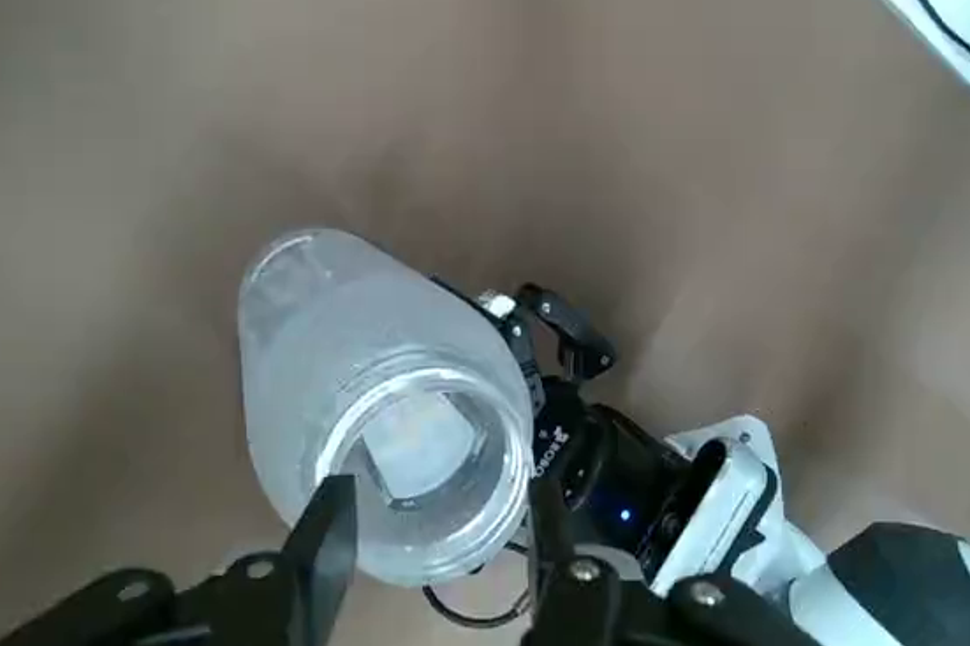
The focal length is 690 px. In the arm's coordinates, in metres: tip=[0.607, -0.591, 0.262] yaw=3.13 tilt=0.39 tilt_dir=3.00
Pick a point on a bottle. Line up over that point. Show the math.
Bottle: pixel (381, 381)
Going straight down, the gripper lands at: (392, 435)
Offset right in the picture ~ -0.005 m
Offset up in the picture ~ 0.020 m
Picture right, in the arm's axes = (cos(yaw), sin(yaw)) = (cos(3.13), sin(3.13)) = (-1.000, 0.012)
Picture up, in the arm's axes = (-sin(yaw), cos(yaw)) = (-0.012, -1.000)
Move = offset right * picture right + offset up * picture up = -0.005 * (-1.000, 0.012) + 0.020 * (-0.012, -1.000) = (0.005, -0.020) m
Target = tip + move = (0.607, -0.591) + (0.005, -0.020) = (0.612, -0.611) m
Distance to move = sqrt(0.005**2 + (-0.020)**2) = 0.021 m
Lined up already (within 0.02 m)? 0.021 >= 0.02, so no
